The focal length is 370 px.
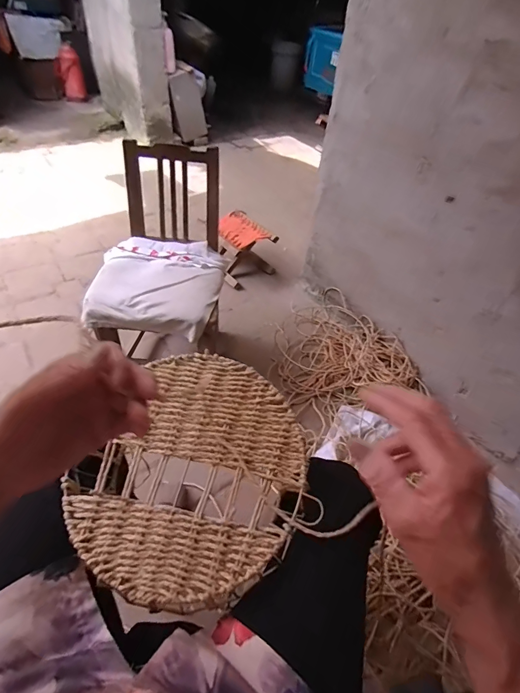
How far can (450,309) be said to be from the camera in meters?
1.073

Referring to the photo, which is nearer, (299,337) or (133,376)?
(133,376)

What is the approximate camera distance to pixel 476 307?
100.2cm

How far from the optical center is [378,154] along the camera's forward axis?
1.057m

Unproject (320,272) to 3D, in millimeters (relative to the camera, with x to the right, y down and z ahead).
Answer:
(241, -296, 1488)

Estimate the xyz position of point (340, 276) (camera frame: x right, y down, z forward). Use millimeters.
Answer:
(303, -264, 1402)

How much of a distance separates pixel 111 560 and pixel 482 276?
0.994 metres

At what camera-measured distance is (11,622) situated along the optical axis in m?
0.358

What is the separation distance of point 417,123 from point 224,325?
2.967 feet

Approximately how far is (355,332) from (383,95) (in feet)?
2.447

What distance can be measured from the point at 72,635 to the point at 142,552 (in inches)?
3.67

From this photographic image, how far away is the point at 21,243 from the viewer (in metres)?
1.726

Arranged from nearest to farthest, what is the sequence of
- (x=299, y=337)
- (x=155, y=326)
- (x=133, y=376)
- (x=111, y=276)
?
(x=133, y=376) < (x=155, y=326) < (x=111, y=276) < (x=299, y=337)

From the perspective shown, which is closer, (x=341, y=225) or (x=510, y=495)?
(x=510, y=495)

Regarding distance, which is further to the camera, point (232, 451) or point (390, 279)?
point (390, 279)

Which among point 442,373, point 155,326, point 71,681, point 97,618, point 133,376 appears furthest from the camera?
point 442,373

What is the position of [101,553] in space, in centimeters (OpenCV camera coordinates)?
(-17.1, 22.4, 40.2)

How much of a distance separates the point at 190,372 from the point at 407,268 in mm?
871

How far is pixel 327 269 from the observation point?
1.443m

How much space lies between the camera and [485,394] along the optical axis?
3.570ft

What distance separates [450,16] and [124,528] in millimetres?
1127

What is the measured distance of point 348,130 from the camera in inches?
43.83

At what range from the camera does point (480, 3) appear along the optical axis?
740 millimetres
